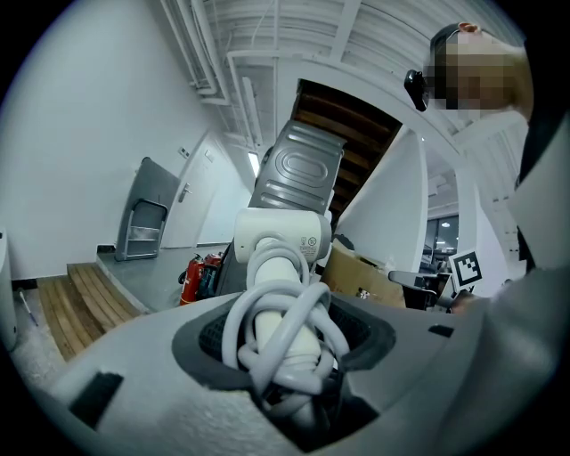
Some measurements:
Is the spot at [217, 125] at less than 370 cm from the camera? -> yes
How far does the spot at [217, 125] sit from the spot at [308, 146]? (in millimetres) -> 2194 mm
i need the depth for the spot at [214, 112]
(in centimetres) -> 169.8 cm
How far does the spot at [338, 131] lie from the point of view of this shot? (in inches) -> 54.4 in
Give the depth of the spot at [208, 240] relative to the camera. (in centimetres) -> 316.5 cm
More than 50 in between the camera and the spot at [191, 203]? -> yes
